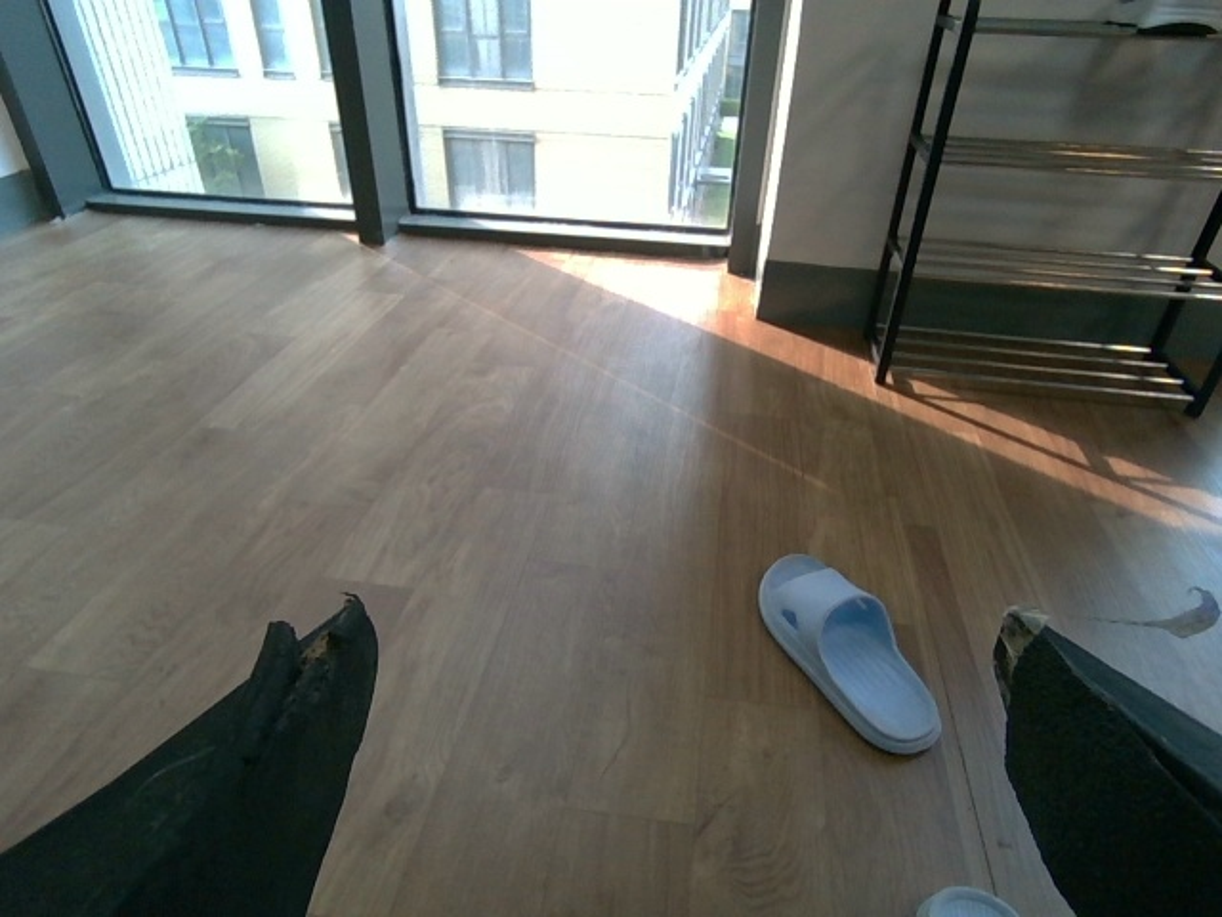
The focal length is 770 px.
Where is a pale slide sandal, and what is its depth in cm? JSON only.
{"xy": [833, 629], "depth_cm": 73.8}
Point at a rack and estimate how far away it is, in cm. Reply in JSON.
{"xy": [1131, 371], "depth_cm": 127.8}
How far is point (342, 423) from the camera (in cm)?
108.5
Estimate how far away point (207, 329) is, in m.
1.343
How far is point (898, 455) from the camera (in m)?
1.042
